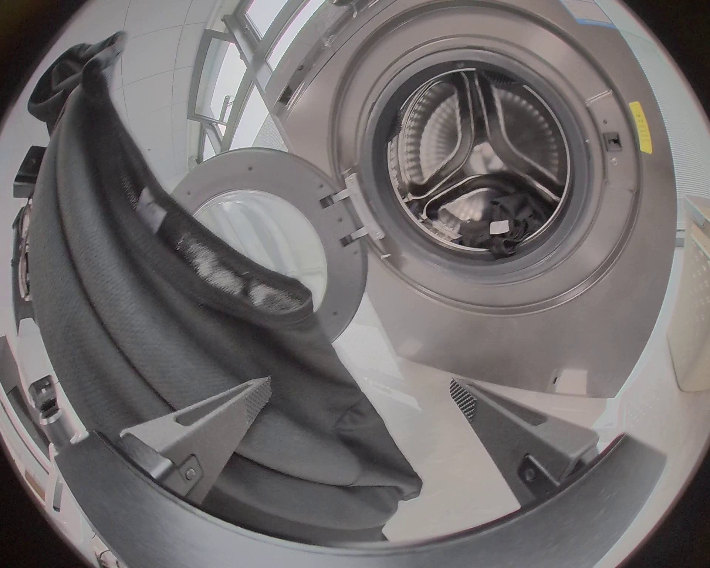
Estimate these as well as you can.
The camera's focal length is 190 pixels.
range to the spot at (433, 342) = 42.8 centimeters
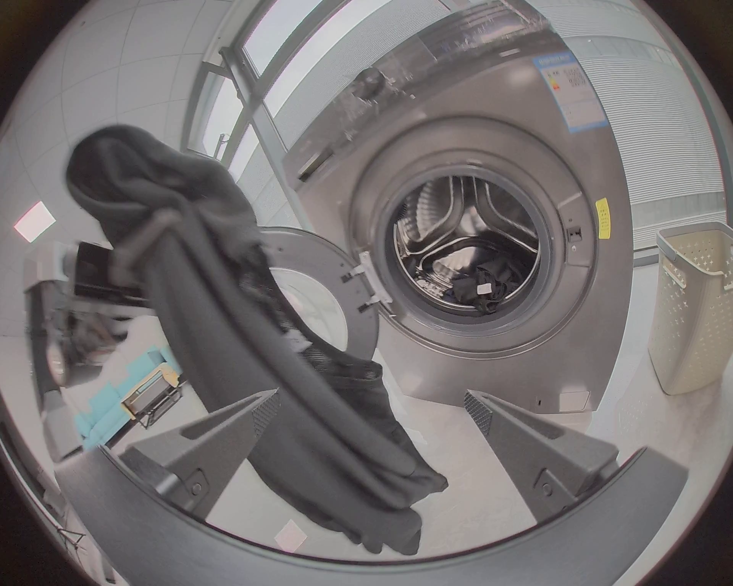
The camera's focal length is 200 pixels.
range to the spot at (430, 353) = 47.0 centimeters
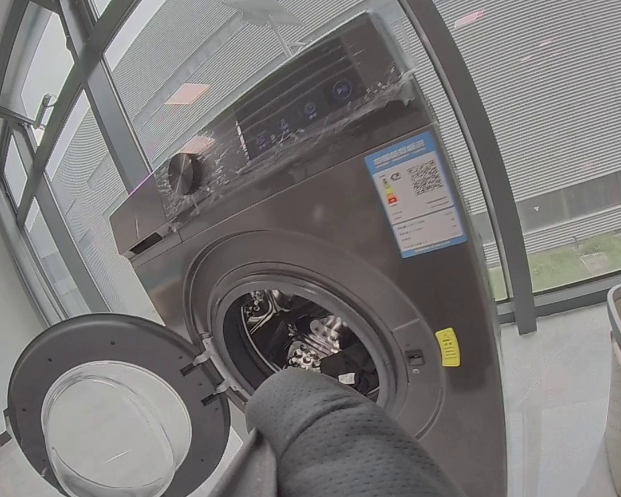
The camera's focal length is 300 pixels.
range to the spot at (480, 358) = 30.5 centimeters
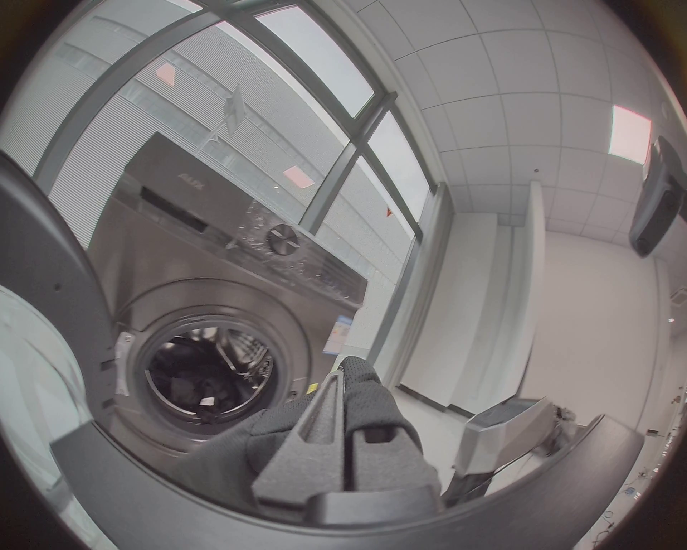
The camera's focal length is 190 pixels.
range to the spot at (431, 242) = 214.5 centimeters
